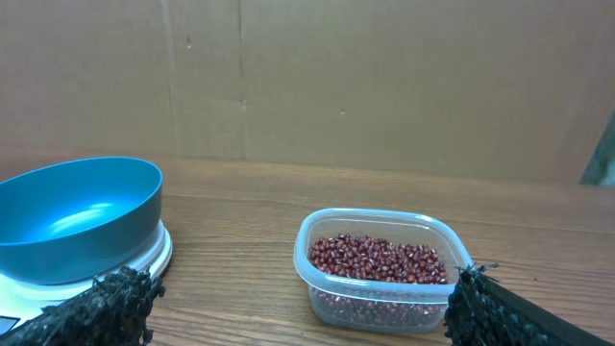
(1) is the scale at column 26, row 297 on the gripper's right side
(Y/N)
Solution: N.
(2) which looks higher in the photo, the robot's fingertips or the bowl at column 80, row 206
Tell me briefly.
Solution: In the photo, the bowl at column 80, row 206 appears higher than the robot's fingertips.
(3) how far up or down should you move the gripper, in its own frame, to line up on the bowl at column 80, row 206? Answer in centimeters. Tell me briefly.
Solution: Move 12.3 cm down.
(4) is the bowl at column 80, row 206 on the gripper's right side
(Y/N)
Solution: N.
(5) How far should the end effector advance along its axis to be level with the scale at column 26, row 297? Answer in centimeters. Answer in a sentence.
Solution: Looking down the gripper's axis, the fingertips are behind the scale at column 26, row 297 by 13.1 cm.
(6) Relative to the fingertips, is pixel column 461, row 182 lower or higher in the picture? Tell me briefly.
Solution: Pixel column 461, row 182 is higher in the picture.
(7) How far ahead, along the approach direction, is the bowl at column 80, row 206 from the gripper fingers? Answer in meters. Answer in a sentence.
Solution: To be level with the bowl at column 80, row 206, the gripper must still advance 0.249 m.
